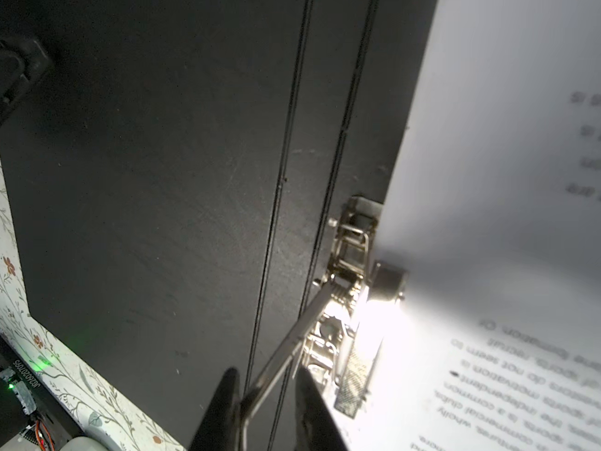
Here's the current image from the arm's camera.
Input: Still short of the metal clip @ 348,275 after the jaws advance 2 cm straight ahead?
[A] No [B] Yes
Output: B
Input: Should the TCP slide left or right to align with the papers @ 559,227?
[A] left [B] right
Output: B
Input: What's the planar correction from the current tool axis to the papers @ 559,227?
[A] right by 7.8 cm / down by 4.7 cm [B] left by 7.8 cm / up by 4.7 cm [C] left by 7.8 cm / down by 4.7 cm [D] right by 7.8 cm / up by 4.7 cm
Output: D
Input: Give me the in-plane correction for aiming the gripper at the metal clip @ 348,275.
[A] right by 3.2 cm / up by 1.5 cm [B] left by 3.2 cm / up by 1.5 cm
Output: A
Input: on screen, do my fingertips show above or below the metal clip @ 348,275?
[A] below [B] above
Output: A
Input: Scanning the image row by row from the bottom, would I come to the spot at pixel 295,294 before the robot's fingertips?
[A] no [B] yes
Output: A
